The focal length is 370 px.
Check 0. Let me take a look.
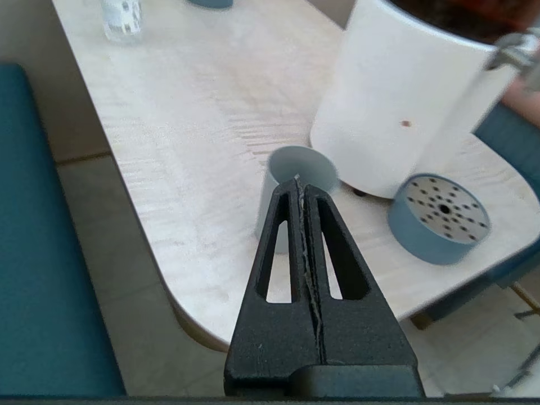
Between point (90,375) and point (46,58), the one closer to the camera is point (90,375).
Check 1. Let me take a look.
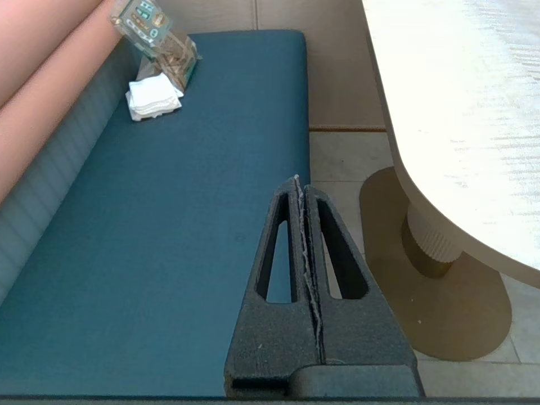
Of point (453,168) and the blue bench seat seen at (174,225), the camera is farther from the blue bench seat seen at (174,225).
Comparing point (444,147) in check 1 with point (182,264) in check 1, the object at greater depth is point (182,264) in check 1.
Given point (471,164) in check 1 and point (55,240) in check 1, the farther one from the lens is point (55,240) in check 1.
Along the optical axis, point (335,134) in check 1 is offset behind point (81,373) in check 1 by 125 cm.
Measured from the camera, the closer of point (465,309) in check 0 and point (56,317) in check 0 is point (56,317) in check 0.
